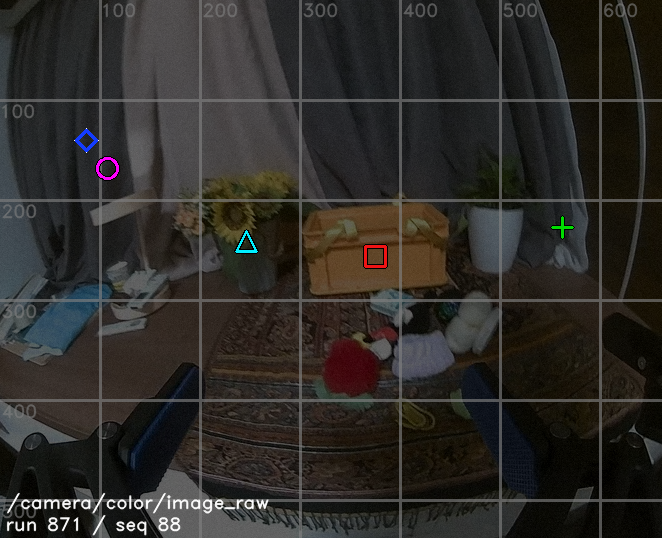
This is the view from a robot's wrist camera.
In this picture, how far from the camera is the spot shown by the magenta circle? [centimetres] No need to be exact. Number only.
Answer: 72
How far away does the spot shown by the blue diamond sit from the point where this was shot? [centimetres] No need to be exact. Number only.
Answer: 64
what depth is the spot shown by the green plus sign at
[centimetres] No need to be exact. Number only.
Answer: 60
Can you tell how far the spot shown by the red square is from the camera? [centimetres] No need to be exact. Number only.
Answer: 62
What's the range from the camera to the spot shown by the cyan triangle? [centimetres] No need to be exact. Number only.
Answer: 58
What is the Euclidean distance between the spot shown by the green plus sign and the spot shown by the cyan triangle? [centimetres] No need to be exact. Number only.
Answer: 73
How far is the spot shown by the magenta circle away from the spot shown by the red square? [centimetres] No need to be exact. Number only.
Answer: 81
